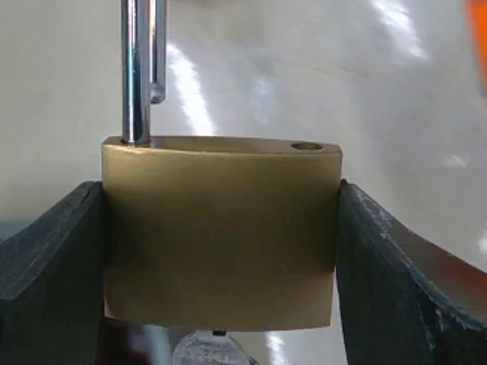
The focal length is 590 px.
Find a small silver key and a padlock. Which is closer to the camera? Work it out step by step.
Small silver key: at (202, 349), depth: about 16.3 cm
Padlock: at (221, 225), depth: about 13.9 cm
Compare the depths: 13.9 < 16.3
Closer to the camera: padlock
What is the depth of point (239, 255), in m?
0.14
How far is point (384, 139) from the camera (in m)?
0.27
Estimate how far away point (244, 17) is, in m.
0.30
